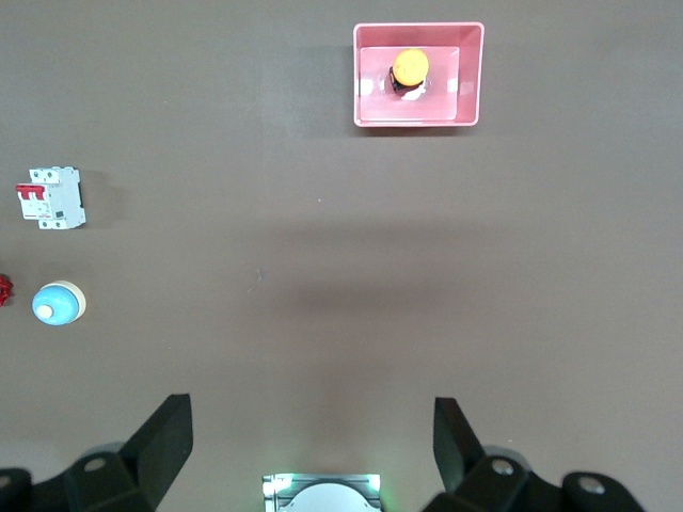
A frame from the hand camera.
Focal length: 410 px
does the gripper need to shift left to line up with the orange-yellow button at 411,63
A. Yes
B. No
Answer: B
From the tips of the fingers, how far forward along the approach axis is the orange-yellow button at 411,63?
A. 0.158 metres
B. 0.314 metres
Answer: B
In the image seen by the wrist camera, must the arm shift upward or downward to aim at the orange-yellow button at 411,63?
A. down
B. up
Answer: B
